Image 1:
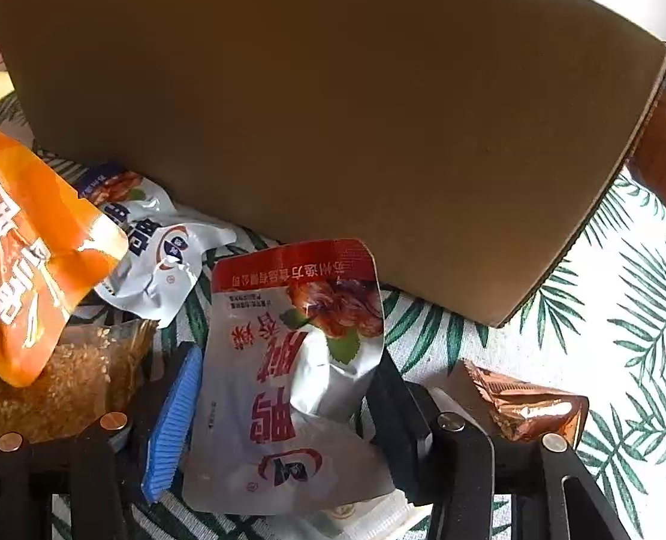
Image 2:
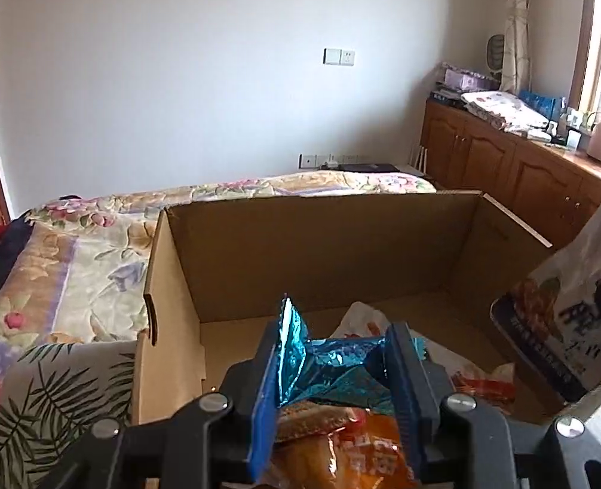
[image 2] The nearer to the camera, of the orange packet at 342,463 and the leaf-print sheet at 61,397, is the orange packet.
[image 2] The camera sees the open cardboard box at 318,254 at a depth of 328 mm.
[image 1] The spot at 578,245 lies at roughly 179 mm from the camera.
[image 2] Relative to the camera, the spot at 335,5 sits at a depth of 1596 mm.
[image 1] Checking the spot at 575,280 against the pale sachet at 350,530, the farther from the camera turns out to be the spot at 575,280.
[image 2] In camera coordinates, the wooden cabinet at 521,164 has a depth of 1378 mm.
